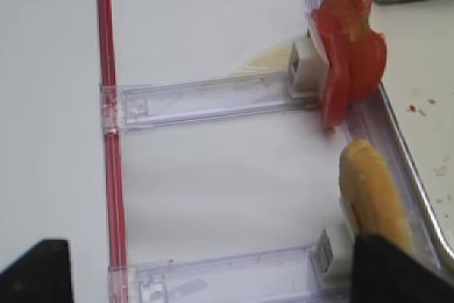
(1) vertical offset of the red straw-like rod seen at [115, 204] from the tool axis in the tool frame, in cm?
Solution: down: 9.6
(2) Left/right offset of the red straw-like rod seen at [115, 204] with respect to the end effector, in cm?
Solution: left: 5.7
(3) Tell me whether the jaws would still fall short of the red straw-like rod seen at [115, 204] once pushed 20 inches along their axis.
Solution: No.
